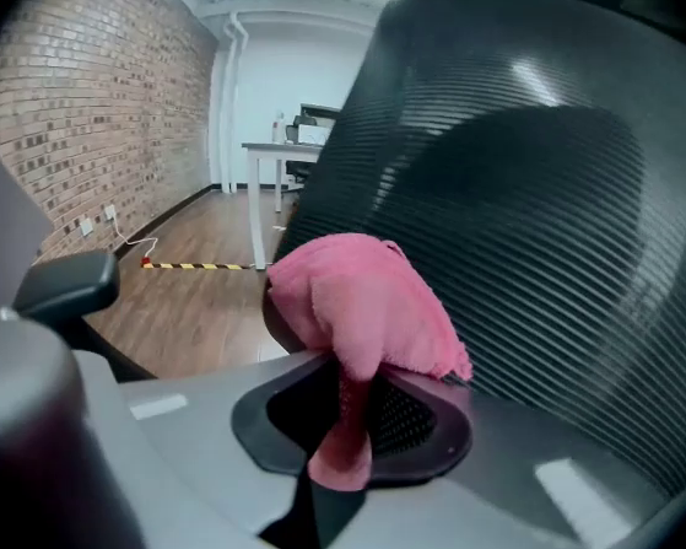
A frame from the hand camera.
Distance of pixel (366,362) from the lens?
A: 21.5 cm
B: 13.2 cm
C: 5.0 cm
D: 8.1 cm
Answer: D
Give me the range from the camera to pixel (365,387).
A: 17.0 cm
B: 23.9 cm
C: 12.1 cm
D: 8.6 cm
Answer: D
Estimate depth: pixel (376,315).
A: 16.2 cm
B: 8.1 cm
Answer: B
is pixel (295,130) further away than 100 cm from cam
A: Yes
B: No
Answer: A
Could you tell me how far apart pixel (291,134) and pixel (225,202) really are?
A: 192.2 cm
B: 119.7 cm
Answer: B
